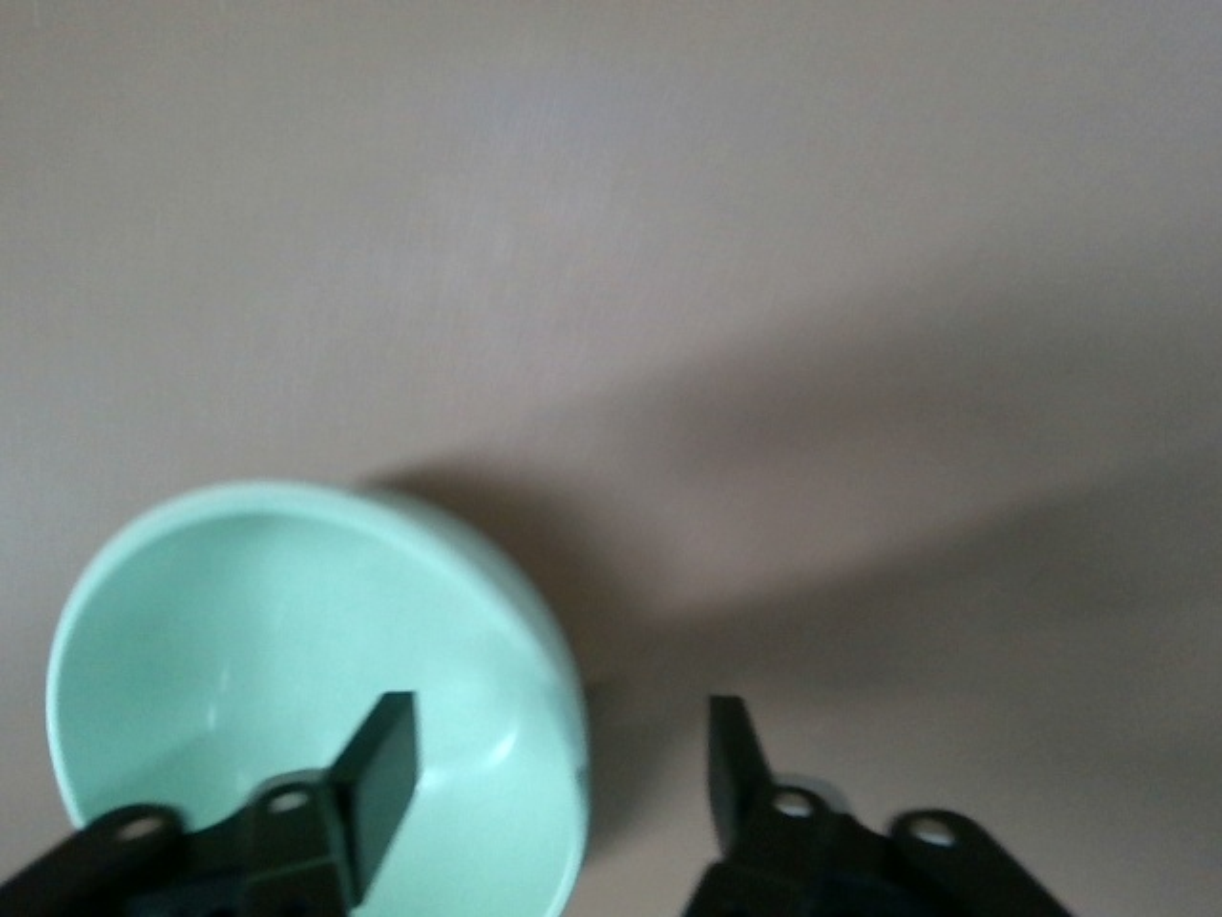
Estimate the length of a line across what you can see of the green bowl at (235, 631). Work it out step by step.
Physical size: about 13.2 cm
Opposite edges: (50, 665), (584, 731)
Size in the image = sqrt((584 - 50)^2 + (731 - 665)^2) = 538 px
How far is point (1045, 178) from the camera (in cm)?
17.2
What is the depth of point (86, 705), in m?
0.19
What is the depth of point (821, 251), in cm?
18.3
